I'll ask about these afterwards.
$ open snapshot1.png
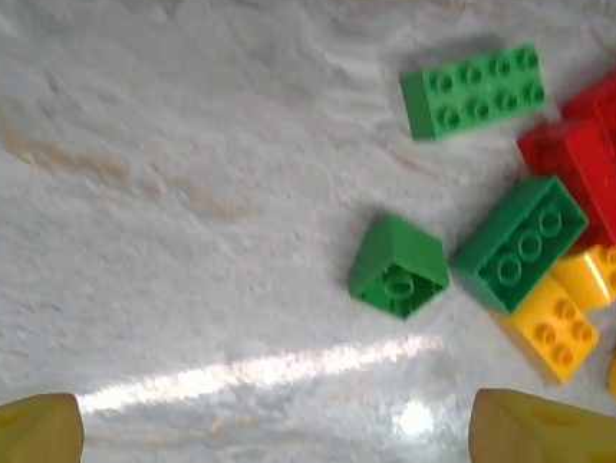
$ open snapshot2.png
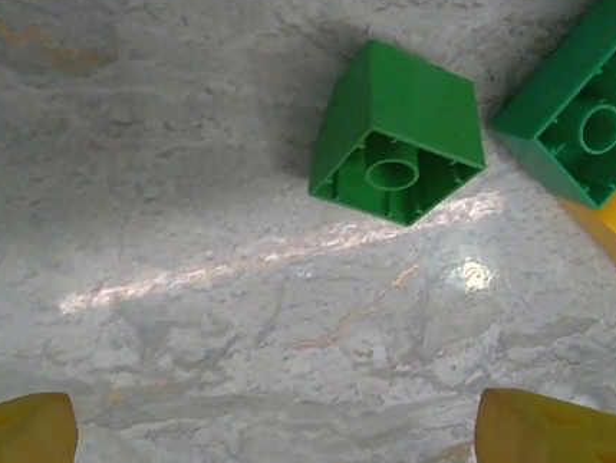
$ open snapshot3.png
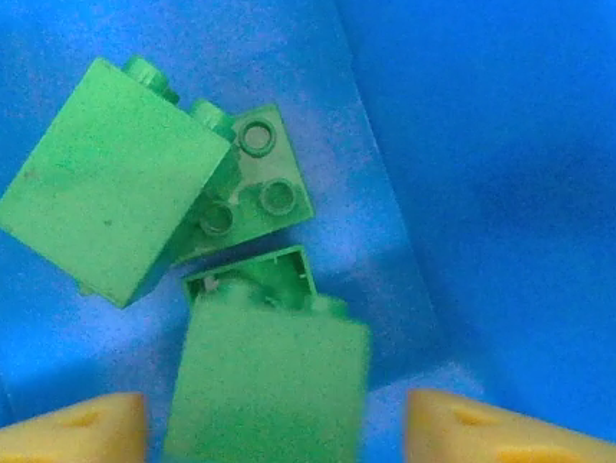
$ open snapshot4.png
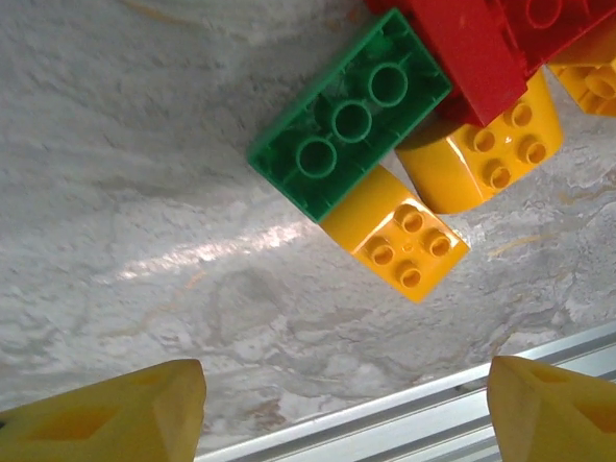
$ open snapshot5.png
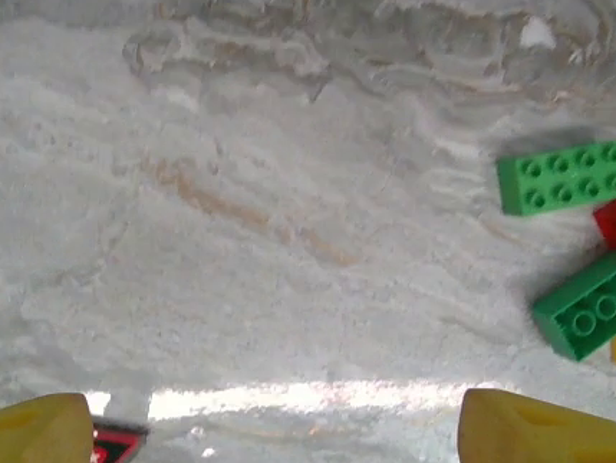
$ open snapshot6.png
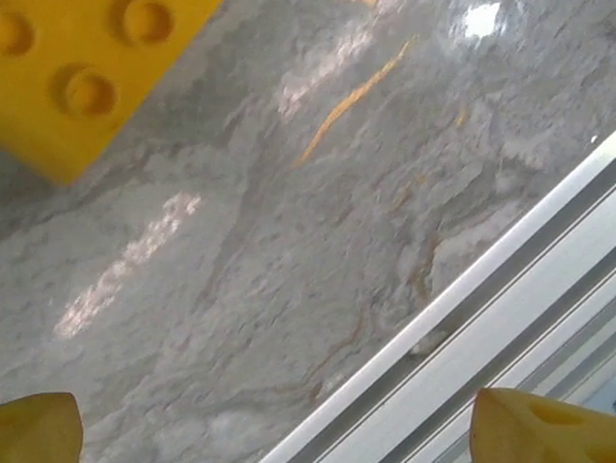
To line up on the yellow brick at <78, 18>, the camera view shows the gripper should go up.
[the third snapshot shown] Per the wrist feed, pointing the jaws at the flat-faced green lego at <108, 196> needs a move up.
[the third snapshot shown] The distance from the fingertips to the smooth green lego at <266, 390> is 0.5cm.
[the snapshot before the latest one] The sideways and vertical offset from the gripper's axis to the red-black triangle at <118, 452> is 7.8cm to the left and 16.3cm down.
